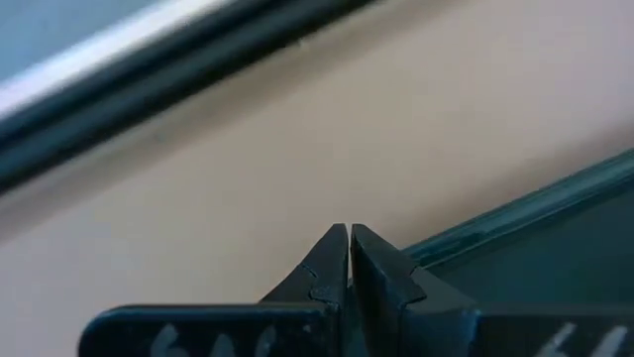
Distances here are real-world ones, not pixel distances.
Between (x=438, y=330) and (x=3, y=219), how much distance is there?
0.220 metres

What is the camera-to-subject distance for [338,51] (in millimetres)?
171

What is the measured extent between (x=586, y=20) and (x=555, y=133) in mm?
65

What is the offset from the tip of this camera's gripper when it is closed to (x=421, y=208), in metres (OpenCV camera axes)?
(0.043, -0.005, 0.057)

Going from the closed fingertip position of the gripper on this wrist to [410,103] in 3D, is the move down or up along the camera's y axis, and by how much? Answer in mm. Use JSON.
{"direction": "up", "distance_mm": 60}

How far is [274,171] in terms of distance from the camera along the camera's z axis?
6.59 inches

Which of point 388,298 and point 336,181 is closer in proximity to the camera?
point 388,298

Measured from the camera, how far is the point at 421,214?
16.6cm

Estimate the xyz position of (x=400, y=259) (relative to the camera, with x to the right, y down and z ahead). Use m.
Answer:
(0.019, 0.019, 0.077)

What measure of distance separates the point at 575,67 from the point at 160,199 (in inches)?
9.15

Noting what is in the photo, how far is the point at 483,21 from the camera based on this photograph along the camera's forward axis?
171 mm

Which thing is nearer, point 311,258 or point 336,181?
point 311,258

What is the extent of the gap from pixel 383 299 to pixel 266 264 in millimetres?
106

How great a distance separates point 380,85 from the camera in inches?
6.68

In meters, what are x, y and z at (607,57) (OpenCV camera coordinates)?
(0.156, -0.068, 0.172)

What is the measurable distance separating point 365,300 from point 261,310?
5.4cm

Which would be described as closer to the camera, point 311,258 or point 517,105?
point 311,258

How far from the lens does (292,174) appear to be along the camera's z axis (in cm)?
16.7

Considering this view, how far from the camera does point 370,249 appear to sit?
8.3 cm

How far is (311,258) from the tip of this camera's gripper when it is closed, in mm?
34

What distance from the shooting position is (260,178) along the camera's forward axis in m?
0.167

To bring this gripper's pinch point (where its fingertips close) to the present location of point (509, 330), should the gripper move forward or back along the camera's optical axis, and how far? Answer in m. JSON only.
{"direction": "back", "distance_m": 0.074}

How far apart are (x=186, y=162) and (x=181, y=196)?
0.018 metres

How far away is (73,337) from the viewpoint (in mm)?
162

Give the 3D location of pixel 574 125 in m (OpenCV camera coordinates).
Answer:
(0.136, -0.030, 0.170)
